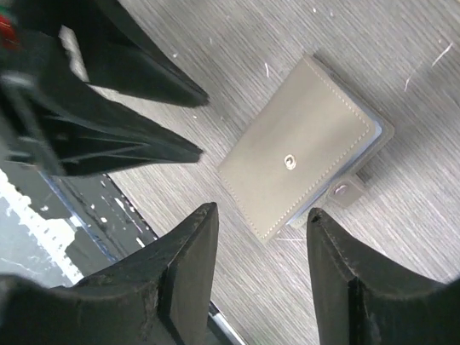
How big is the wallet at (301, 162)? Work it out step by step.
Actual span ≈ 10.7 cm
Edges: (250, 227), (356, 95)
Span in the image = √((356 − 250)² + (227 − 95)²) = 169 px
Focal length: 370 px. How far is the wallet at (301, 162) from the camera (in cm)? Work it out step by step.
Distance from the camera = focal length × actual span / span in the image = 370 × 10.7 / 169 = 23.4 cm
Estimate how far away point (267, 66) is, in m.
0.261
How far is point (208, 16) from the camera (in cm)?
26.7
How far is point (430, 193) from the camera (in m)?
0.243
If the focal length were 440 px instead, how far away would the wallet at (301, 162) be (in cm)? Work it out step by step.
Distance from the camera = focal length × actual span / span in the image = 440 × 10.7 / 169 = 27.9 cm
